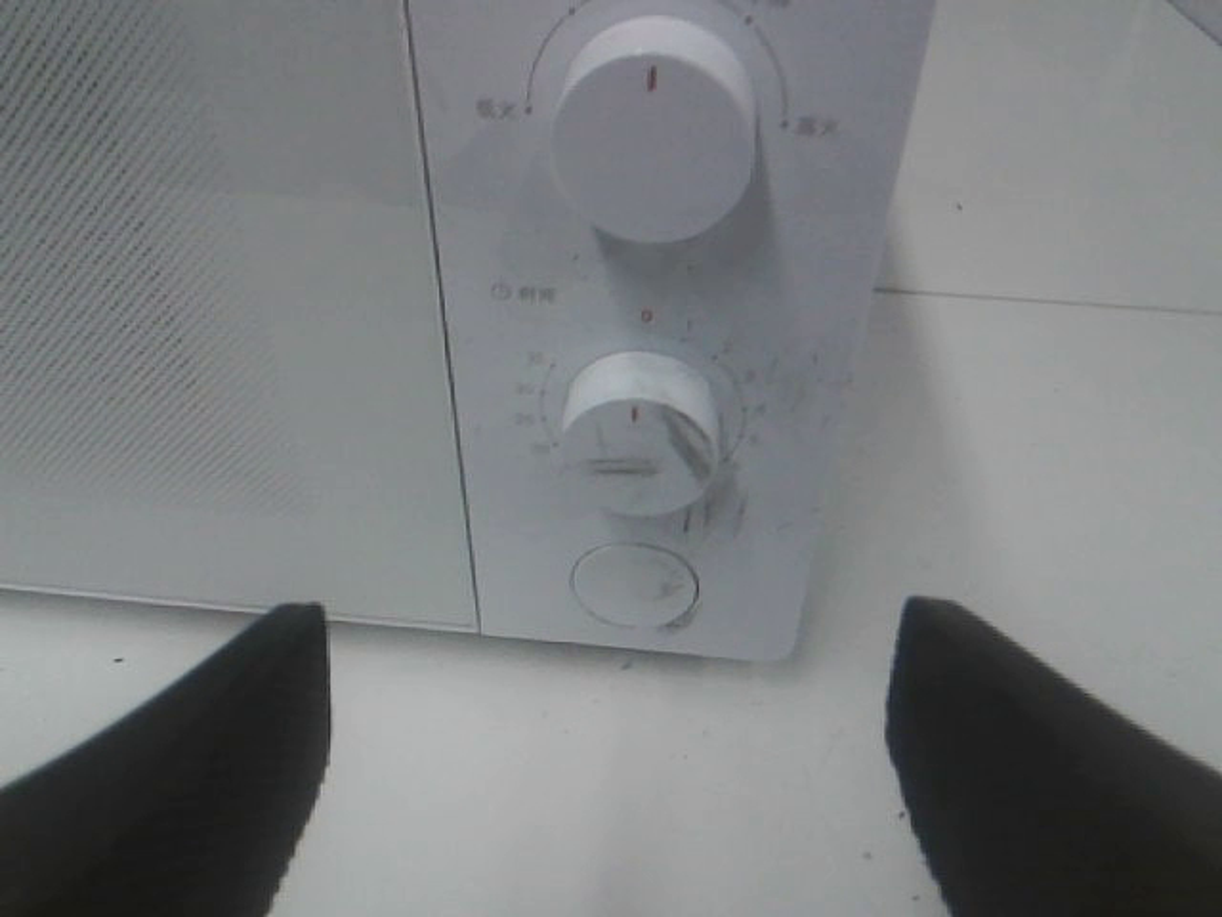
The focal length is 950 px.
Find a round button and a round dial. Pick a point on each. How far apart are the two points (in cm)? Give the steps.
Round button: at (631, 583), depth ≈ 26.6 cm
Round dial: at (655, 115), depth ≈ 16.4 cm
Difference across the image ≈ 9.8 cm
Depth difference = 26.6 - 16.4 = 10.2 cm
Distance = sqrt(difference across the image^2 + depth difference^2) = sqrt(9.8^2 + 10.2^2) = 14.1 cm
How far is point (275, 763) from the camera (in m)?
0.10
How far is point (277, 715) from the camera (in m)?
0.10
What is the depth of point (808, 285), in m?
0.20
